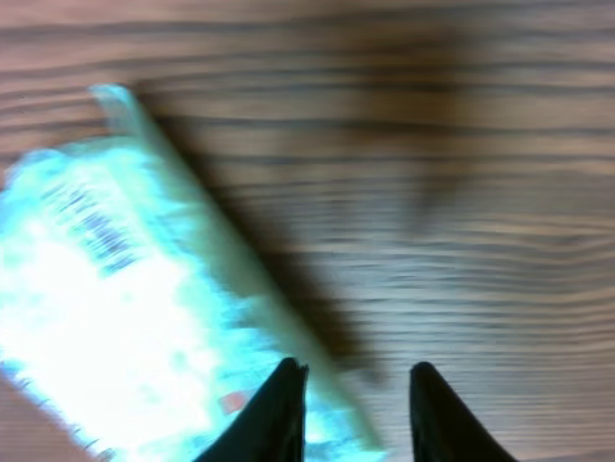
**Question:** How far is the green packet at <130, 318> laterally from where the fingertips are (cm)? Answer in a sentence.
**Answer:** Relative to the jaws, the side-to-side position of the green packet at <130, 318> is 5.9 cm to the left.

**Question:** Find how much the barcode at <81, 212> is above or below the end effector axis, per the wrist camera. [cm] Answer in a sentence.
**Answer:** Measured in the wrist cam image, the barcode at <81, 212>'s vertical distance from the end effector's aim line is 3.5 cm up.

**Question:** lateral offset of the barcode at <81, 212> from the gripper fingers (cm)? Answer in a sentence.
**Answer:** The arm's lateral step to align the jaws with the barcode at <81, 212> is 6.7 cm to the left.

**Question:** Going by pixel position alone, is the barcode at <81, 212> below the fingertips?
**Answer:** No.

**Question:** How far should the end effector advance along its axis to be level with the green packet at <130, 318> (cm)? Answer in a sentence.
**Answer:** To be level with the green packet at <130, 318>, the gripper must still advance 1.1 cm.

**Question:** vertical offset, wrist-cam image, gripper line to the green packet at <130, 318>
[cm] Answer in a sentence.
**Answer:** Relative to where the jaws point in the wrist view, the green packet at <130, 318> is 0.9 cm up.

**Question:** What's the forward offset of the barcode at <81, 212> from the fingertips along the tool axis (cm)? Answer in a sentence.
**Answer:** The remaining forward travel before the fingers are even with the barcode at <81, 212> is 1.7 cm.

